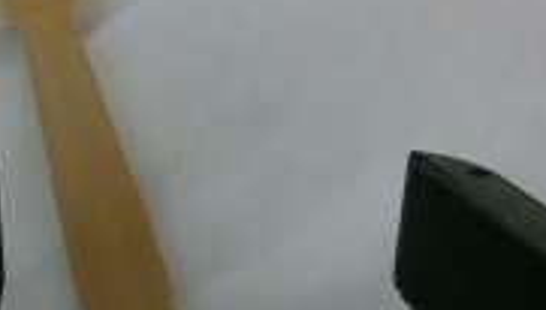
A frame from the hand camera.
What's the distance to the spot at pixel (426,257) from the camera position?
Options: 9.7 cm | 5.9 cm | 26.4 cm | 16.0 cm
9.7 cm
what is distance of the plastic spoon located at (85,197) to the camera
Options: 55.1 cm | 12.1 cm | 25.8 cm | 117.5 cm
12.1 cm
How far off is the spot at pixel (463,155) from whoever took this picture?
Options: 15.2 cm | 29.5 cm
15.2 cm
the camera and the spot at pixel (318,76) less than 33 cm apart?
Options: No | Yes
Yes
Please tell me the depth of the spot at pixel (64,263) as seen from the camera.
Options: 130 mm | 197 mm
130 mm
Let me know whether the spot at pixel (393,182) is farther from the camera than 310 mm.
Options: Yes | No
No
